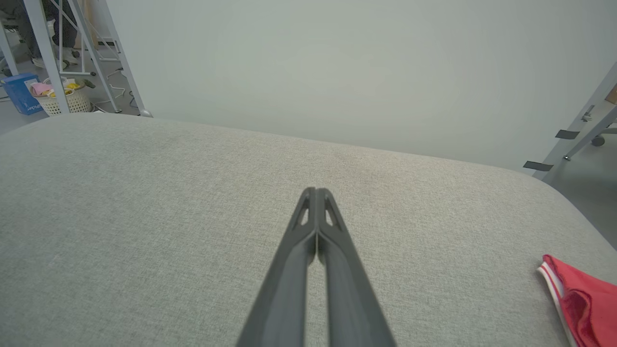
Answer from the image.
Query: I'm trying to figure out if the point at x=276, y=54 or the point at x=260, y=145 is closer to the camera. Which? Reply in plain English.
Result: the point at x=260, y=145
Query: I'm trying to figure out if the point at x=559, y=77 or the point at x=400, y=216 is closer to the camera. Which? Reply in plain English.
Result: the point at x=400, y=216
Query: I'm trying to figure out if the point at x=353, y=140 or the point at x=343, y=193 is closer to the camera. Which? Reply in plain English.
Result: the point at x=343, y=193
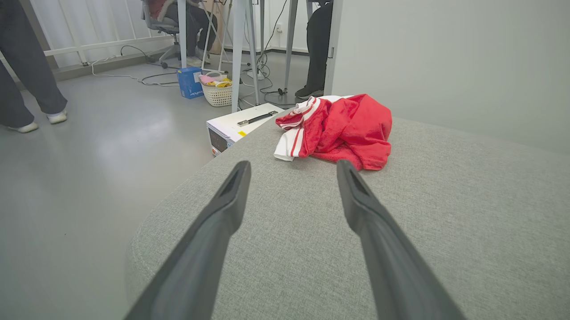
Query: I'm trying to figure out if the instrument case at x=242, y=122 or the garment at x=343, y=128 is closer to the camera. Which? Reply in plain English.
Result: the garment
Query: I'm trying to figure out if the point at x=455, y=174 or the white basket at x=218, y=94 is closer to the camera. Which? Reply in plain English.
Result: the point at x=455, y=174
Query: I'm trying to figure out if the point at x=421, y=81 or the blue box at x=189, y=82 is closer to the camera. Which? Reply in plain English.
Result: the point at x=421, y=81
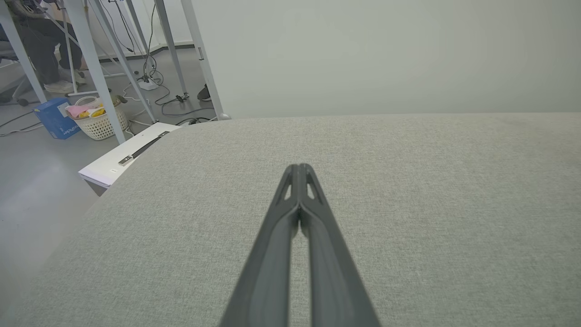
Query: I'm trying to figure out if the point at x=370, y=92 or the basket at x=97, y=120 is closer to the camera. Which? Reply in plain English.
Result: the point at x=370, y=92
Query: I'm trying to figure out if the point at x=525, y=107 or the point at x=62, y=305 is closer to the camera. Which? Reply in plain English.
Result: the point at x=62, y=305
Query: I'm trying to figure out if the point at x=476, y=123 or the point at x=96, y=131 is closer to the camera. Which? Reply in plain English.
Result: the point at x=476, y=123
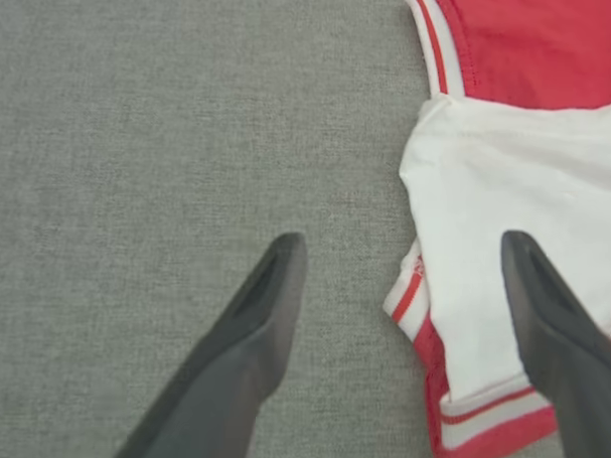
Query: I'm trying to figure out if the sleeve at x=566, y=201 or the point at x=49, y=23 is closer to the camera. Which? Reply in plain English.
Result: the sleeve at x=566, y=201
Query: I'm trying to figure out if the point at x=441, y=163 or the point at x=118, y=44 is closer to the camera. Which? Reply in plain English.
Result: the point at x=441, y=163
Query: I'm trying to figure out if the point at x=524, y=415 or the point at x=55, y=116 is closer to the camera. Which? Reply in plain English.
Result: the point at x=524, y=415
